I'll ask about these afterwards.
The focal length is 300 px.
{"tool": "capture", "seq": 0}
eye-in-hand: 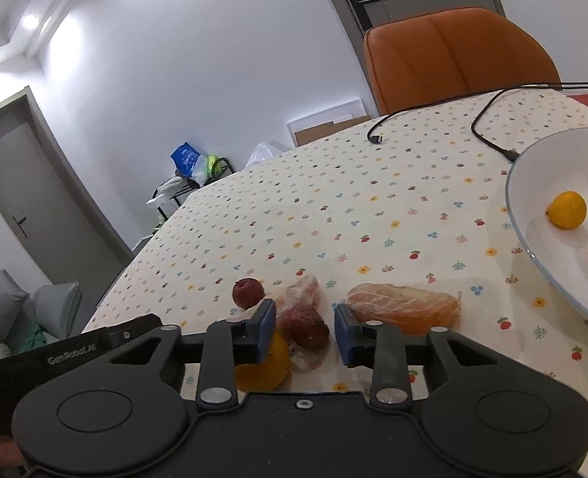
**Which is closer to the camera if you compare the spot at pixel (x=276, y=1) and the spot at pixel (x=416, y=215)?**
the spot at pixel (x=416, y=215)

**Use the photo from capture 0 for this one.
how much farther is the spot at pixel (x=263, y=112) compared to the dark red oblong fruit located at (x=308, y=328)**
1474mm

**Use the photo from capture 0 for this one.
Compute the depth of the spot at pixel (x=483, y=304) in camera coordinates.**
137mm

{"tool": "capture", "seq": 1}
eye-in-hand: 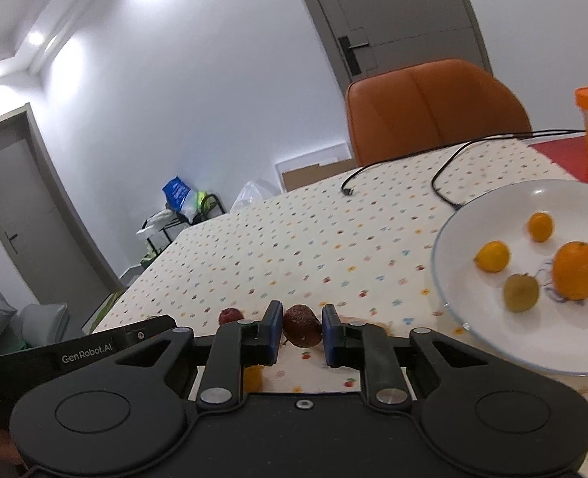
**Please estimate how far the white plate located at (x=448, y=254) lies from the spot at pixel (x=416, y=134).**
476mm

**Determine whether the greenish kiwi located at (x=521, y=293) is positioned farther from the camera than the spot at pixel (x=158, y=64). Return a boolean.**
false

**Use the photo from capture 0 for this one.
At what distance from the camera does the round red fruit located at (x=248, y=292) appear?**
217mm

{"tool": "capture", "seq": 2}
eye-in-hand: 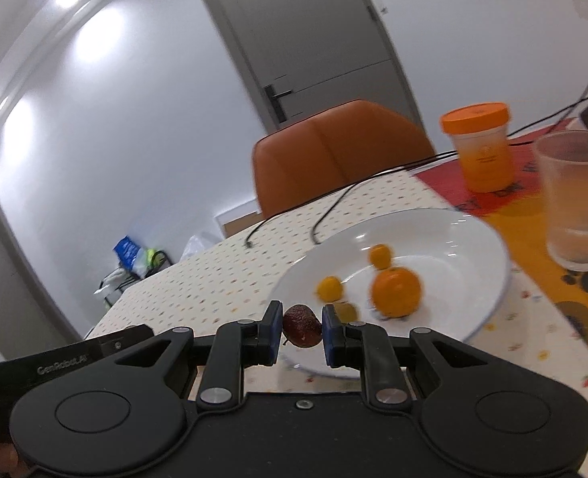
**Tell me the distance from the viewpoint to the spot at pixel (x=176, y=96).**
1550mm

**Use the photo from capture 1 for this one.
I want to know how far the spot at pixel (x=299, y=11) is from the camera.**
1273mm

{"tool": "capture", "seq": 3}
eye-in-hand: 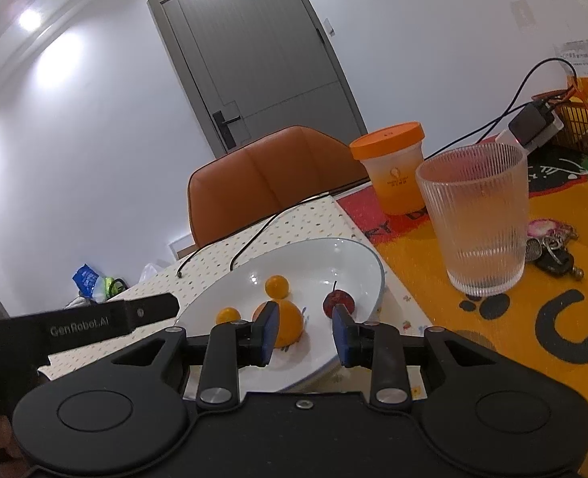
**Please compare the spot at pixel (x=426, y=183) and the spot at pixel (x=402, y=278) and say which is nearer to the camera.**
the spot at pixel (x=426, y=183)

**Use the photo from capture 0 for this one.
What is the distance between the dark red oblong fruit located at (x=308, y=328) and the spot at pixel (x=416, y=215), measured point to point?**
125mm

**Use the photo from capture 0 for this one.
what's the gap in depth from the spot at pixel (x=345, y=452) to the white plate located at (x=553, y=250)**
79mm

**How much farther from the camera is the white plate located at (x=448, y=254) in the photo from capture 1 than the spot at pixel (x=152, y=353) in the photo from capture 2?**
119mm

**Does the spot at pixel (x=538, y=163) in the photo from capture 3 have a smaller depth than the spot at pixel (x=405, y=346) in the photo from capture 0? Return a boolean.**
false

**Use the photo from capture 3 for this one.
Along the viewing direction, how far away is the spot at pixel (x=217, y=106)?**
1553mm

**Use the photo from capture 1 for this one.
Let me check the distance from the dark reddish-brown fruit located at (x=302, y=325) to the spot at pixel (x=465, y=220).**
177mm

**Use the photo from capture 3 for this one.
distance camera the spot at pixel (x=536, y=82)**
412mm

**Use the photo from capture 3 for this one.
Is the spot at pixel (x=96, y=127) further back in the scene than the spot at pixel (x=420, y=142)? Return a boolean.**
true

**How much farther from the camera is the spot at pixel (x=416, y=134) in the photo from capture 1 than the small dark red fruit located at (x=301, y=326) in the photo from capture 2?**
460mm

